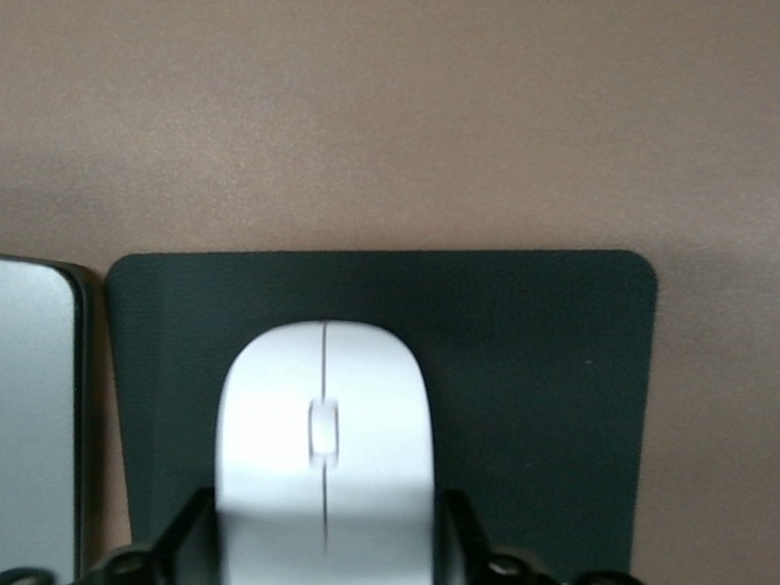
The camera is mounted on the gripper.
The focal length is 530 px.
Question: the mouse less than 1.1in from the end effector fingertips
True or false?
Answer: false

